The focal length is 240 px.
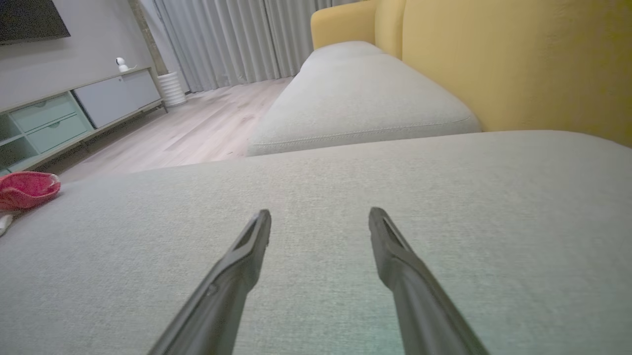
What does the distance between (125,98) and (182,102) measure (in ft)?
2.96

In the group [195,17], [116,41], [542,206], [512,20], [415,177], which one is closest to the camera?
[542,206]

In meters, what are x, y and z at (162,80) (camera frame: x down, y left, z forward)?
(-1.374, 1.796, 2.796)

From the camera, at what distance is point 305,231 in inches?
8.75

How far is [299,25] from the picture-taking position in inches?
122.72

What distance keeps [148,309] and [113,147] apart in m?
2.43

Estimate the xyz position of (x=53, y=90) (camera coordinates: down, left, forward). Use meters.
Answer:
(-0.869, 2.144, 1.863)

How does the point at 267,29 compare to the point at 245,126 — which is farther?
the point at 267,29

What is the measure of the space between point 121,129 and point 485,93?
3.12 metres

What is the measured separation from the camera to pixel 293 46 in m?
3.25

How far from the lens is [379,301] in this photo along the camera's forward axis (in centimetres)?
16.3

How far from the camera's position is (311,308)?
0.542 ft

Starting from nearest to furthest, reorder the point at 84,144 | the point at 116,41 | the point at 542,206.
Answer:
the point at 542,206, the point at 84,144, the point at 116,41

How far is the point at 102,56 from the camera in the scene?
2284 millimetres

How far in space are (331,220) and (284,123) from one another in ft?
1.42

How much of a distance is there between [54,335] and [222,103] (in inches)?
112.91

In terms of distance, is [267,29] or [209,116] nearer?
[209,116]

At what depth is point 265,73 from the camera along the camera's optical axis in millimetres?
3466

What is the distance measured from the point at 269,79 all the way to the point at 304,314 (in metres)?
3.85

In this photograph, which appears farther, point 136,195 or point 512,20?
point 512,20

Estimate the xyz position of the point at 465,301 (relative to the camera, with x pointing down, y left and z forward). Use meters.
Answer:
(0.067, -0.096, 0.154)

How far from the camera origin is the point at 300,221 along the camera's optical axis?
0.23m

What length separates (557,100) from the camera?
40.4 centimetres
